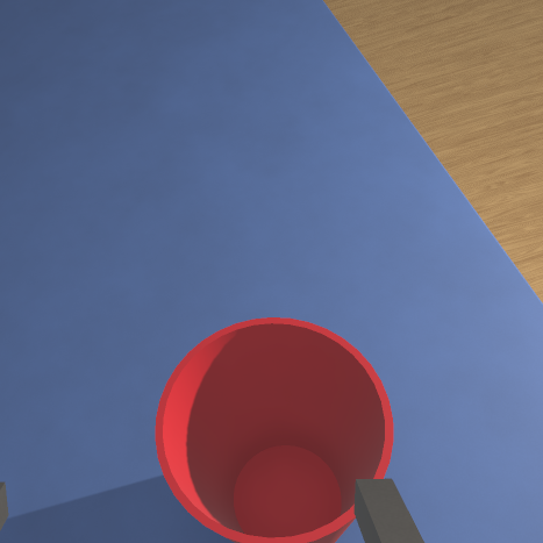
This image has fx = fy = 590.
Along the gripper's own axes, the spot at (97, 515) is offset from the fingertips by 0.056m left, 0.112m down and 0.147m forward.
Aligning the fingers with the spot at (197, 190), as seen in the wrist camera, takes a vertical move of 0.049m up.
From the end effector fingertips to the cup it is 0.168m.
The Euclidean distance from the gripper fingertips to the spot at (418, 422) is 0.212m.
